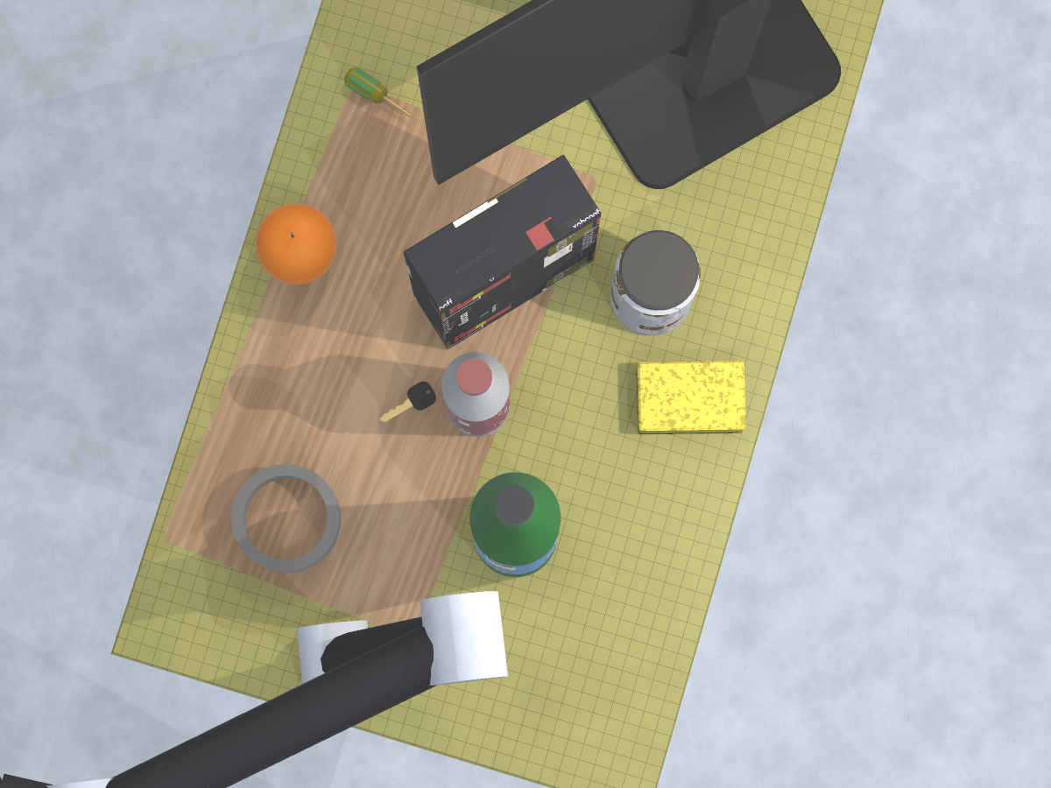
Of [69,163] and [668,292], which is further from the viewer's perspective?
[69,163]

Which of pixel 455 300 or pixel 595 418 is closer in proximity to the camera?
pixel 455 300

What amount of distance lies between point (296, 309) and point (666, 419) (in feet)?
1.168

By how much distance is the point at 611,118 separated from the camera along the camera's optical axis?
219.3 cm

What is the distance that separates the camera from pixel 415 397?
2.162 m

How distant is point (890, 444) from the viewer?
120.16 inches

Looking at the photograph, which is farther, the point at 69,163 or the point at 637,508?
the point at 69,163

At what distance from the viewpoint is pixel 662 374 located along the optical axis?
214.0cm

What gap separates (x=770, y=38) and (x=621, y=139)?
16.9 centimetres

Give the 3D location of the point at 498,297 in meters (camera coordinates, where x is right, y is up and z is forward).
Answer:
(-0.023, 0.085, 2.071)

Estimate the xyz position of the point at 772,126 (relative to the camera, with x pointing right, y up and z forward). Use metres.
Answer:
(0.229, 0.248, 2.195)

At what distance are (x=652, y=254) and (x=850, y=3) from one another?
35.8 centimetres

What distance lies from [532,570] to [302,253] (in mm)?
350

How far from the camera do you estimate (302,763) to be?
2.993 m

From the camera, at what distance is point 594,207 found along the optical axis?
1981 mm

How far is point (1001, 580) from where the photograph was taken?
3.028 metres

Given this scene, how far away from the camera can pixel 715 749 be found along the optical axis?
9.833ft
